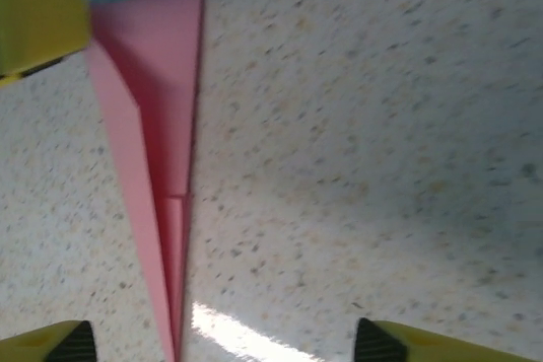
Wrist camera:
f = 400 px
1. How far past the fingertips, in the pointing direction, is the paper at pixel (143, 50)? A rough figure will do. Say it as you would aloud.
Six inches.
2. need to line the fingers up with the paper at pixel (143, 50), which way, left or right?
Left.
